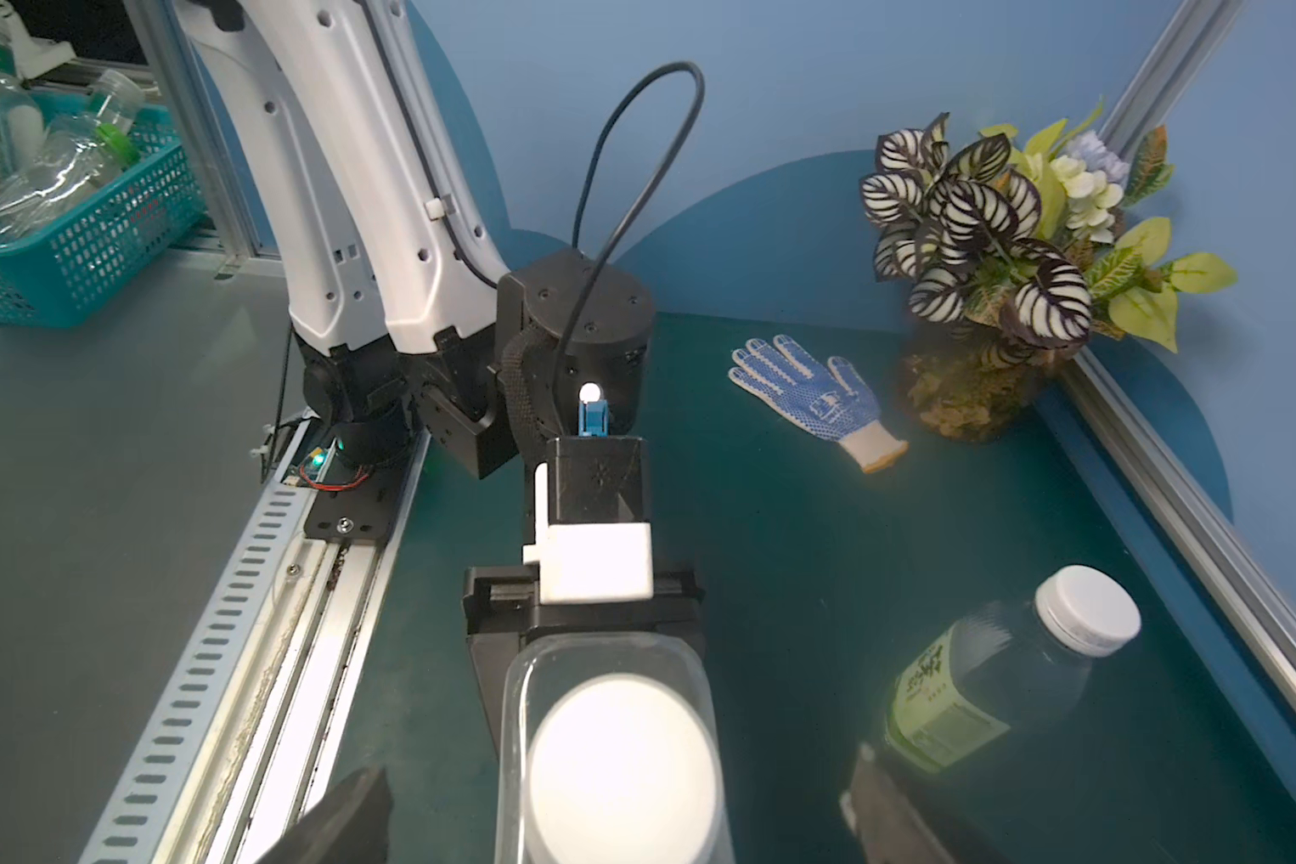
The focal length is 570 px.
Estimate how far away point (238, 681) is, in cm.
42.0
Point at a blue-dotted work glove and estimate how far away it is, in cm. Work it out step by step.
Position in the image: (825, 398)
Edges: (747, 343), (905, 449)
Size in the image = sqrt((905 - 747)**2 + (449 - 343)**2) = 190 px
Physical size ~ 22.7 cm
Distance from the camera = focal length * physical size / size in the image = 570 * 22.7 / 190 = 68.1 cm
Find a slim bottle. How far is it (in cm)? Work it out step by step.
Position in the image: (1000, 677)
Edges: (884, 732), (1136, 606)
Size in the image = sqrt((1136 - 884)**2 + (732 - 606)**2) = 282 px
Physical size ~ 17.3 cm
Distance from the camera = focal length * physical size / size in the image = 570 * 17.3 / 282 = 35.0 cm
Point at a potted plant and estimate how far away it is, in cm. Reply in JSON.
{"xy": [1029, 263], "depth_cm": 47.9}
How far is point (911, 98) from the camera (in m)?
0.61
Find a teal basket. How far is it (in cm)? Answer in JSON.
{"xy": [38, 281], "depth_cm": 58.4}
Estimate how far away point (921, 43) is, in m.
0.58
